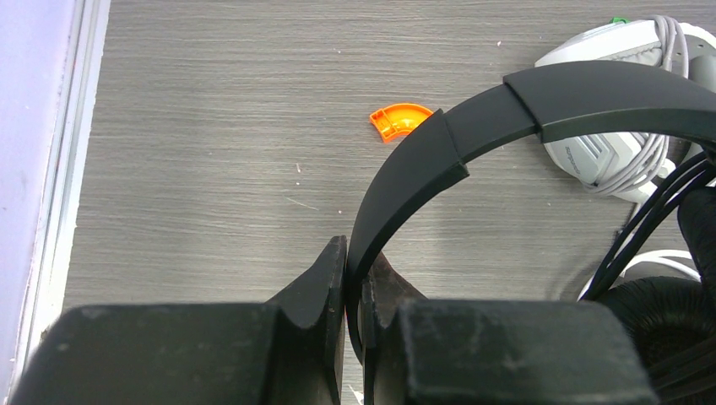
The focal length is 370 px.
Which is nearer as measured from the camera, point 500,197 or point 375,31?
point 500,197

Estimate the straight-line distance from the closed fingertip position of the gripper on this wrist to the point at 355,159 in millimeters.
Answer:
263

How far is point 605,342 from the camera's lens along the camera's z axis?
32mm

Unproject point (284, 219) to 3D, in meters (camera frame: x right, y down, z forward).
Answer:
(-0.079, 0.016, 0.394)

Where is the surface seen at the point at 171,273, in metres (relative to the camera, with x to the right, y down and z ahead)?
(-0.199, 0.074, 0.388)

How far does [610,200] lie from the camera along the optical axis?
0.390m

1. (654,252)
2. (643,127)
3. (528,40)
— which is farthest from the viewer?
(528,40)

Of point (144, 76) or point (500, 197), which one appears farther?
point (144, 76)

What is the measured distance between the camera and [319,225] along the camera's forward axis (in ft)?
1.288

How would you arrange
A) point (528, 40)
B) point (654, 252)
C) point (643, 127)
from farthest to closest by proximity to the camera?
point (528, 40) > point (654, 252) > point (643, 127)

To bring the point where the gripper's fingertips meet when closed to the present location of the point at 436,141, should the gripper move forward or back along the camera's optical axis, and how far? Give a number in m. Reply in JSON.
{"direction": "back", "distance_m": 0.058}

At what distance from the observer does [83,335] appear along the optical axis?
1.26 inches

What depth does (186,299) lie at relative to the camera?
1.260 ft

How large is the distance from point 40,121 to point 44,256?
6.63 inches

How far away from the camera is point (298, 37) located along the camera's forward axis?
0.426 m

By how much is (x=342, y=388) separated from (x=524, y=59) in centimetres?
41.3

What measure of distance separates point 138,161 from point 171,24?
0.557ft

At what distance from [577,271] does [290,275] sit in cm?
30.2

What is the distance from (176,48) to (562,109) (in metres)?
0.464

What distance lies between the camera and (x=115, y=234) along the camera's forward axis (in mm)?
396

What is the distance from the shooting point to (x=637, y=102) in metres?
0.077

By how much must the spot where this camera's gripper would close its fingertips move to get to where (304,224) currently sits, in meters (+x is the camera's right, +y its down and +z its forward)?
(-0.055, 0.003, 0.244)

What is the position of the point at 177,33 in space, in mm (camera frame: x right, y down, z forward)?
(-214, -204, 430)

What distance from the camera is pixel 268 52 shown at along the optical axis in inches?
16.68

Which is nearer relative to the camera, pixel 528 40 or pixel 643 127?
pixel 643 127

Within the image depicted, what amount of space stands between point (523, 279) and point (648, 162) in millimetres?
155

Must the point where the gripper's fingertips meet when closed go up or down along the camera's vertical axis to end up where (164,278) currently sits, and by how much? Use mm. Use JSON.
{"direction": "down", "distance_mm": 61}
